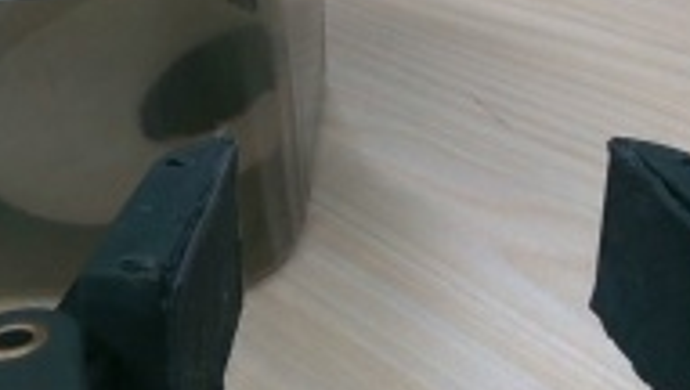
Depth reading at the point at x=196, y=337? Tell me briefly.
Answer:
Maybe 3.2 inches.
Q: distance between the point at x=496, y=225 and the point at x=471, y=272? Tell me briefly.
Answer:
0.8 inches
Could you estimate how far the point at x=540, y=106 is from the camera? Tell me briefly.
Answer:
Approximately 11.5 inches.
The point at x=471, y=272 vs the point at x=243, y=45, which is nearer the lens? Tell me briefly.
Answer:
It's the point at x=243, y=45.
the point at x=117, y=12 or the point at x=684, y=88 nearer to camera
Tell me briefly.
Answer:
The point at x=117, y=12, it seems.
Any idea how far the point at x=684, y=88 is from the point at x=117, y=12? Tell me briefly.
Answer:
Close to 8.5 inches.
